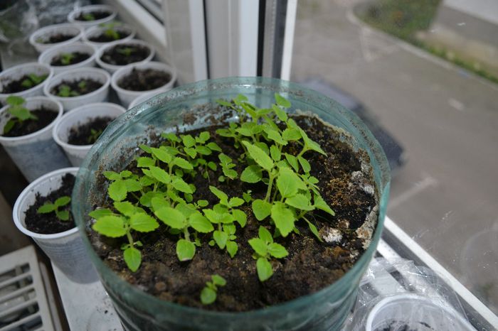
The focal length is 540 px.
Of the paulownia seedling seen at column 56, row 208 and the young sprout seen at column 266, row 253, the one with the larger depth is the paulownia seedling.
The clump of seedlings seen at column 222, row 211 appears at a camera distance of 12.9 inches.
As for the plastic pot seen at column 60, row 241 and the surface at column 114, row 137, the farther away is the plastic pot seen at column 60, row 241.
The surface at column 94, row 186 is at a depth of 13.3 inches.
Measured point to point, the plastic pot seen at column 60, row 241 and the young sprout seen at column 266, row 253 are 8.0 inches apart.
